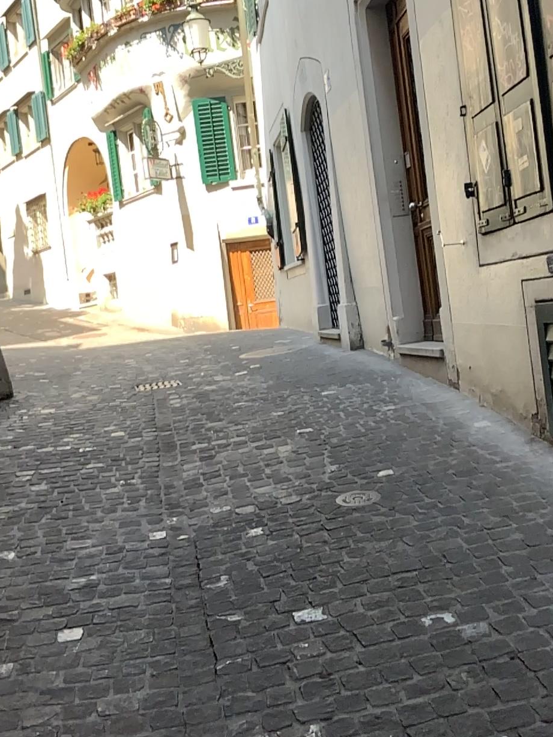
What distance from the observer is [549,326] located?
424 centimetres

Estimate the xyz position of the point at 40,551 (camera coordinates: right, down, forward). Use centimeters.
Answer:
(-95, 74, 391)

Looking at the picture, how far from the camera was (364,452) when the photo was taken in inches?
187

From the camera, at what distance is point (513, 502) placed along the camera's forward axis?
3.79 meters

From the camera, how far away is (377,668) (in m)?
2.66

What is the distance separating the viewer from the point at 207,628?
10.0 feet

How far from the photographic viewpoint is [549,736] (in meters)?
2.24

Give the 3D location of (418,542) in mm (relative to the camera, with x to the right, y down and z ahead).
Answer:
(511, 625, 3485)

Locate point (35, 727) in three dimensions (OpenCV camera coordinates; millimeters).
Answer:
(-632, 942, 2568)

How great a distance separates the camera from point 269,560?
11.5ft

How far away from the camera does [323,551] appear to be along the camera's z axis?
3.54 metres

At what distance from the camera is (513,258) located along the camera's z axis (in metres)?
4.55
